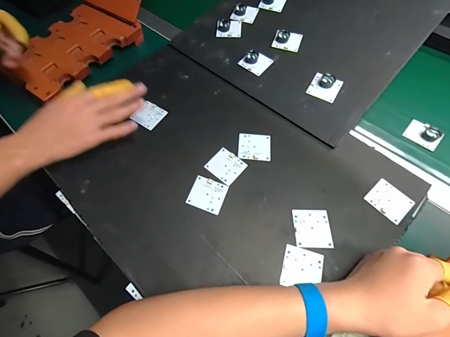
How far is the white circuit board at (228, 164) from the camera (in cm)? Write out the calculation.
Opposite edges: (213, 156), (238, 176)
True size ≈ 4.6 cm
Size in pixels = √((238 - 213)² + (176 - 156)²) = 32 px
Focal length ≈ 270 px
Distance from the camera = focal length · true size / size in pixels = 270 · 4.6 / 32 = 38.8 cm
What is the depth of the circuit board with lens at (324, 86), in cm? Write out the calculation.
Opposite edges: (312, 80), (337, 94)
True size ≈ 4.8 cm
Size in pixels = √((337 - 312)² + (94 - 80)²) = 29 px
Distance from the camera = focal length · true size / size in pixels = 270 · 4.8 / 29 = 44.7 cm
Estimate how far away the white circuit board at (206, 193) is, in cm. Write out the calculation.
Opposite edges: (191, 189), (223, 202)
True size ≈ 4.8 cm
Size in pixels = √((223 - 191)² + (202 - 189)²) = 35 px
Distance from the camera = focal length · true size / size in pixels = 270 · 4.8 / 35 = 37.0 cm
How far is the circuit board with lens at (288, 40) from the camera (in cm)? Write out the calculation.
Opposite edges: (273, 38), (300, 45)
True size ≈ 5.0 cm
Size in pixels = √((300 - 273)² + (45 - 38)²) = 28 px
Distance from the camera = focal length · true size / size in pixels = 270 · 5.0 / 28 = 48.2 cm
